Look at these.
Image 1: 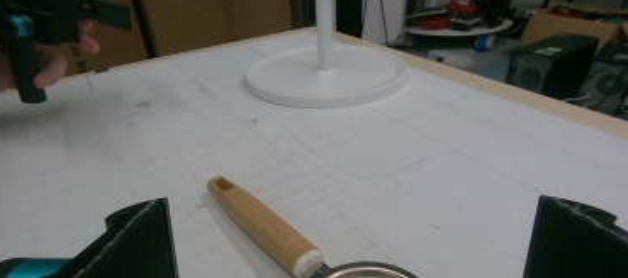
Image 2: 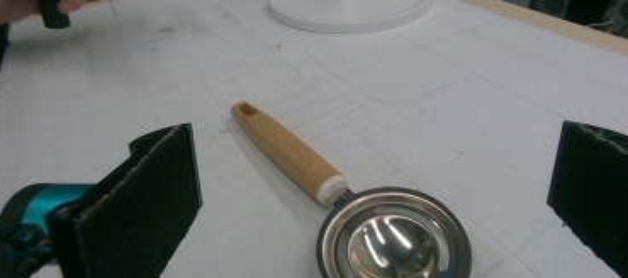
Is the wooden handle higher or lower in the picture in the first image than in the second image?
Lower
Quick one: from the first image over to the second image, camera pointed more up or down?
Down
